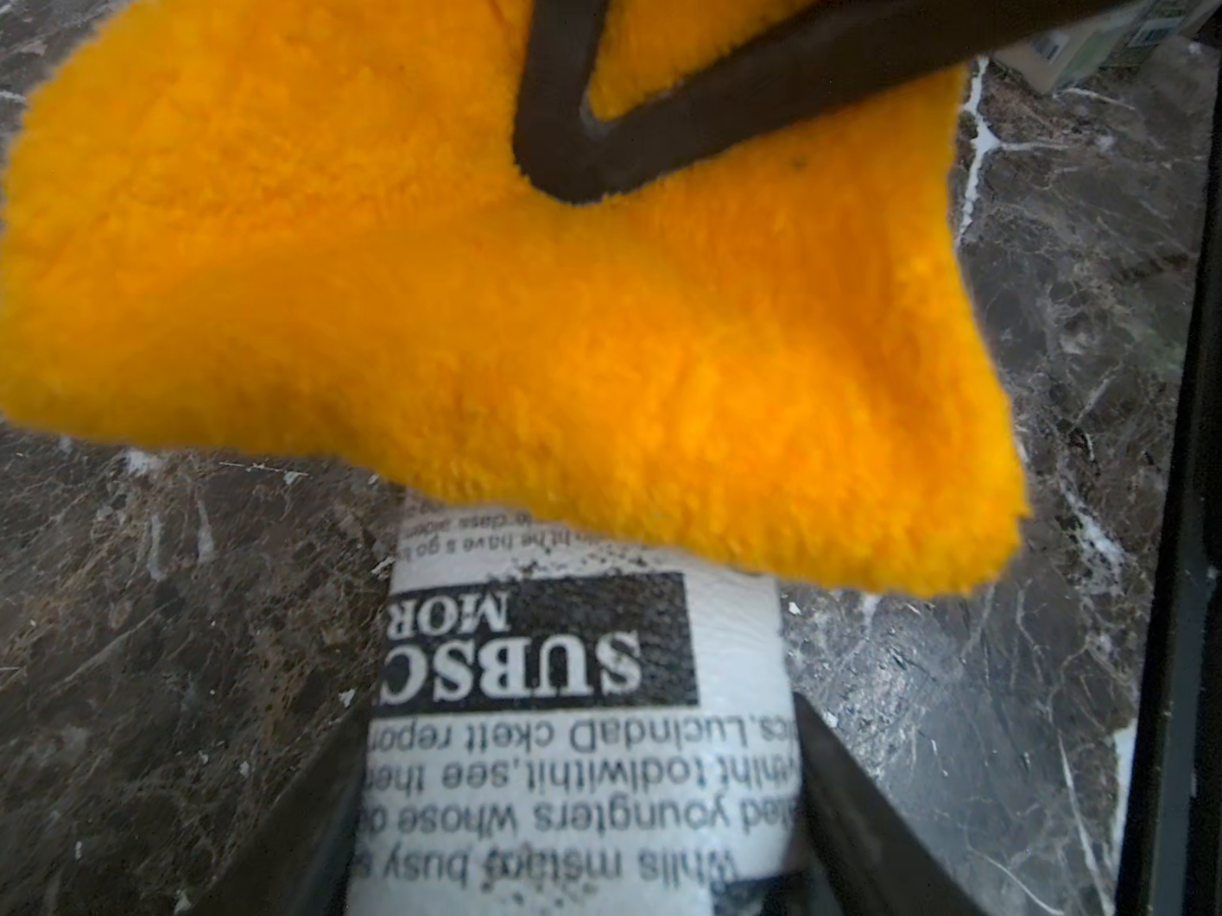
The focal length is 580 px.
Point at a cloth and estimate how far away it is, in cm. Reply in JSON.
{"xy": [692, 363], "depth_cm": 7.3}
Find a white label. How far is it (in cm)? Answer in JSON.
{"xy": [582, 737], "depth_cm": 6.9}
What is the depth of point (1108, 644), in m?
0.200
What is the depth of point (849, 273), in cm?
7.7
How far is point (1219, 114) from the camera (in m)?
0.329
